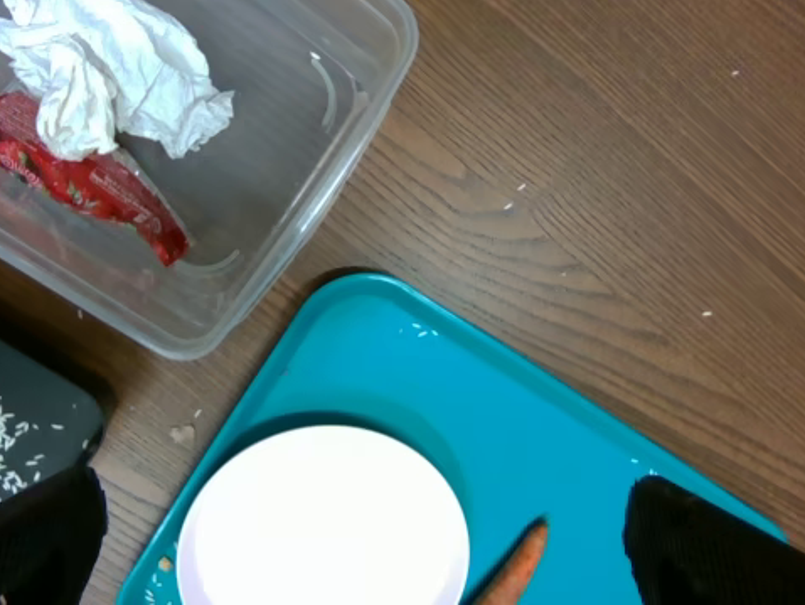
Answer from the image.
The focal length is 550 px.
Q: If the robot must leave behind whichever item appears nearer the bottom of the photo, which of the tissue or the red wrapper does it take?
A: the tissue
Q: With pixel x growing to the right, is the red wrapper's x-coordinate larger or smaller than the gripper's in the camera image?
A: smaller
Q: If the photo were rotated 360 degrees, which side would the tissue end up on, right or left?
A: left
